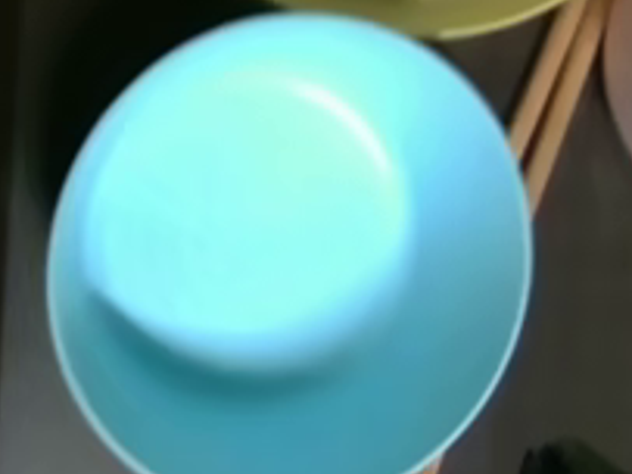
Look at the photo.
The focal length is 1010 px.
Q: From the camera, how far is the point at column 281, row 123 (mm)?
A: 277mm
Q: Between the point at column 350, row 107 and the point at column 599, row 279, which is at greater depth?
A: The point at column 599, row 279
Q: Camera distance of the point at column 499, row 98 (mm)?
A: 304mm
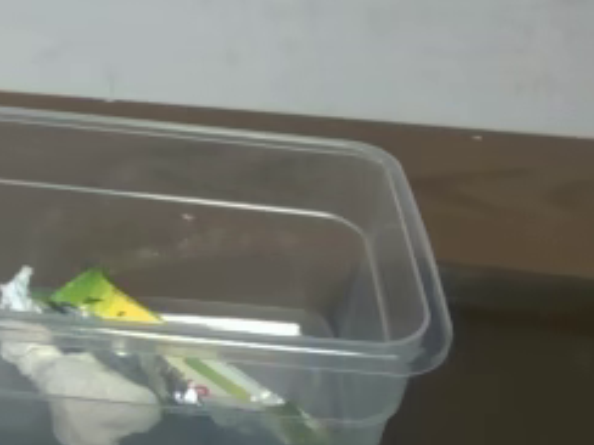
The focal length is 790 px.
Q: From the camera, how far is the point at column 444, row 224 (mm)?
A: 498mm
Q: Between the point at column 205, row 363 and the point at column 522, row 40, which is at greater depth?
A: The point at column 522, row 40
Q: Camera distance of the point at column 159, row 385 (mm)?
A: 231mm
